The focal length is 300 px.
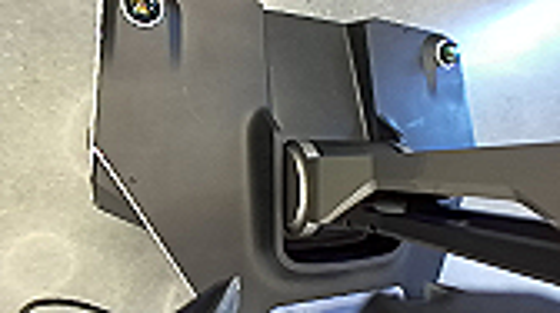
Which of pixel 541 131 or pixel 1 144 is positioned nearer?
pixel 1 144

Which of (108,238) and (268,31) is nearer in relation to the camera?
(268,31)

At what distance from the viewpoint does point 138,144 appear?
380mm

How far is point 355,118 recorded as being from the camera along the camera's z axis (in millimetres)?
545

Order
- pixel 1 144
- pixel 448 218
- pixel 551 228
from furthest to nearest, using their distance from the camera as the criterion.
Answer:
pixel 1 144
pixel 448 218
pixel 551 228

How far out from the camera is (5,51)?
0.597 metres

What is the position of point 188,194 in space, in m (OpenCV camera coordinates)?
(-0.117, 0.049, 0.386)

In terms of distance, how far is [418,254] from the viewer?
500 mm

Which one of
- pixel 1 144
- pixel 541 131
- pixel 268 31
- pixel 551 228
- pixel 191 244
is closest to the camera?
pixel 551 228

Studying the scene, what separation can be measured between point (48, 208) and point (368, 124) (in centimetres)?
65.6

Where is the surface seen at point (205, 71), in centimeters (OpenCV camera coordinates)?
(-10.5, -11.9, 42.2)

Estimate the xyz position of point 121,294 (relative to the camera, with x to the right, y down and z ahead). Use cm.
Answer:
(-34.3, 30.0, 65.4)

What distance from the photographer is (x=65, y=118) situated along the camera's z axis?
2.066 ft

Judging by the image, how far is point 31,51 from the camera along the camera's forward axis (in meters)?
0.611

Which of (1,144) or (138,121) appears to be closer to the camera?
(138,121)

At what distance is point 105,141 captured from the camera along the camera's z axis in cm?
36.9

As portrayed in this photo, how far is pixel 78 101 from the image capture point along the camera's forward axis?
638mm

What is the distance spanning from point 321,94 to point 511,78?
3.277ft

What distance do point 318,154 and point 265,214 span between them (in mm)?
109

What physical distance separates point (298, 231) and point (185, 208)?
14.5 centimetres

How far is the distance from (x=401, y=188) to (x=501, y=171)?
97mm

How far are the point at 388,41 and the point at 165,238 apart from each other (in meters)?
0.501

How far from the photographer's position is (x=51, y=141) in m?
0.622
